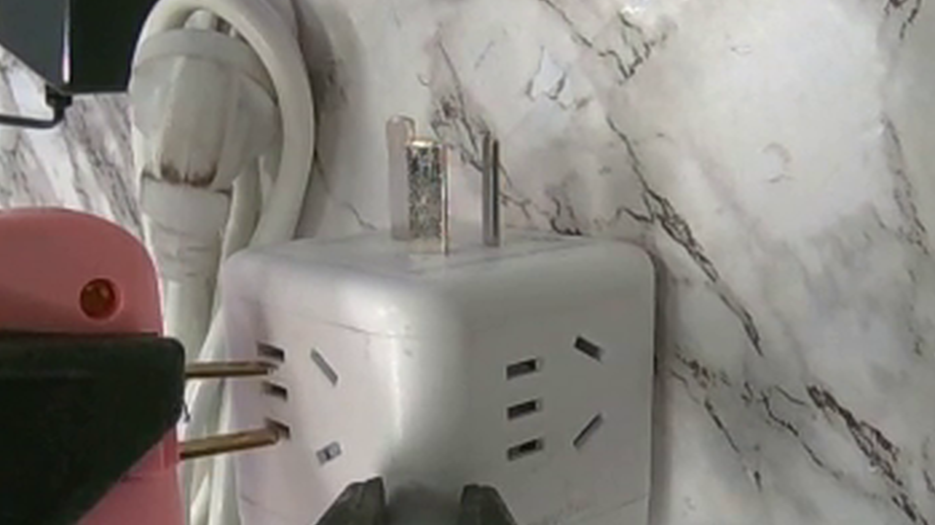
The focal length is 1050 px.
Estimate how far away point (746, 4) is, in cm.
15.8
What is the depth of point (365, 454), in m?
0.153
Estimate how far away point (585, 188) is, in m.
0.188
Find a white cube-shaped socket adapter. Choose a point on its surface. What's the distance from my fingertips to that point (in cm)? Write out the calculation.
Where the fingertips would meet: pixel (424, 510), depth ≈ 14.9 cm
White cube-shaped socket adapter: pixel (438, 376), depth ≈ 14.4 cm
Ahead = object depth - fingertip depth = 14.4 - 14.9 = -0.5 cm
Right of the fingertips ≈ 0.2 cm
Down from the fingertips ≈ -1.9 cm
Total distance = √(ahead² + right² + down²) = √((-0.5)² + 0.2² + (-1.9)²) = 2.0 cm
